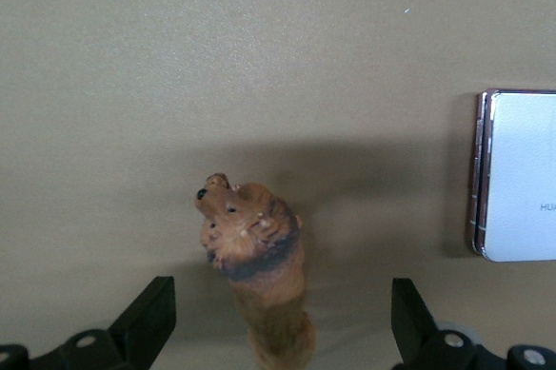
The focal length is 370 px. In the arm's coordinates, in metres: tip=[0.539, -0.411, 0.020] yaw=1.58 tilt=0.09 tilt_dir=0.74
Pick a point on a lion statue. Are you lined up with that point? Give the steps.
Lion statue: pixel (255, 271)
Where the gripper would land: (284, 286)
Error right in the image ≈ -0.010 m
Error up in the image ≈ 0.026 m
Image right, in the arm's axes = (cos(yaw), sin(yaw)) = (cos(1.58), sin(1.58)) = (-0.009, 1.000)
Image up, in the arm's axes = (-sin(yaw), cos(yaw)) = (-1.000, -0.009)
Move = error right * image right + error up * image up = -0.010 * (-0.009, 1.000) + 0.026 * (-1.000, -0.009) = (-0.026, -0.010) m
Target = tip + move = (0.539, -0.411) + (-0.026, -0.010) = (0.513, -0.421) m
Distance to move = sqrt((-0.026)^2 + (-0.010)^2) = 0.028 m
Lined up (within 0.02 m)? 0.028 >= 0.02, so no
